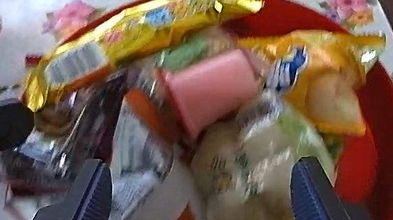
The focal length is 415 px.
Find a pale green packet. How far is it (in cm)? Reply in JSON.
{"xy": [254, 161], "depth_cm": 17.2}
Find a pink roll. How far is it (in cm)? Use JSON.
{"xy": [217, 84], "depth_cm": 19.5}
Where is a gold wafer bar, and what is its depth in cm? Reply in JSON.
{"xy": [133, 40], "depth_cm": 20.5}
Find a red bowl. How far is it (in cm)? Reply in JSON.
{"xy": [385, 121], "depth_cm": 22.6}
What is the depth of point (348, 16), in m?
0.333
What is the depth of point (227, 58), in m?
0.201
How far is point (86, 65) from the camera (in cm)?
19.5
